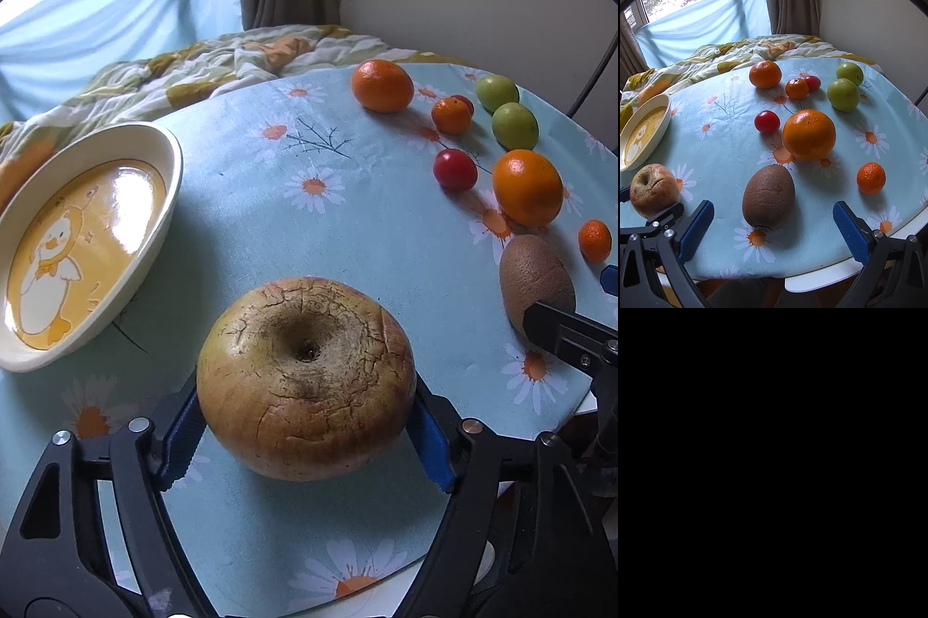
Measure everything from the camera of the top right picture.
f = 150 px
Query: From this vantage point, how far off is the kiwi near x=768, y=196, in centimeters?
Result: 12.0 cm
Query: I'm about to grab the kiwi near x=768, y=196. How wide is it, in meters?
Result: 0.047 m
